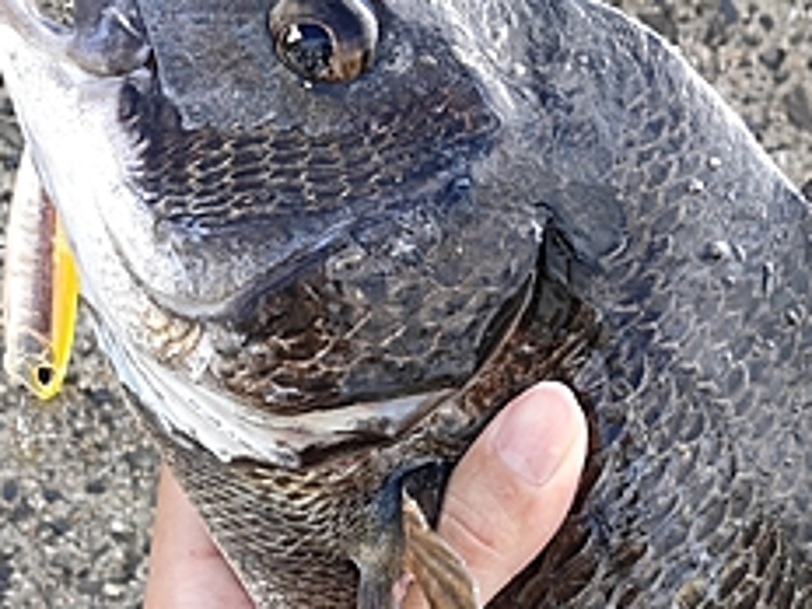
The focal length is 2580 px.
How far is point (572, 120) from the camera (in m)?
0.496
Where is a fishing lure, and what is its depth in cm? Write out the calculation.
Pixel: (36, 288)
Endpoints: (26, 155), (43, 400)
Size in pixels = √((43 - 26)² + (400 - 155)²) = 246 px
Real size ≈ 5.2 cm
Distance from the camera = focal length · real size / size in pixels = 2580 · 5.2 / 246 = 54.5 cm
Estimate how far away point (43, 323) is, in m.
0.542
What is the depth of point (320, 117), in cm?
48.7
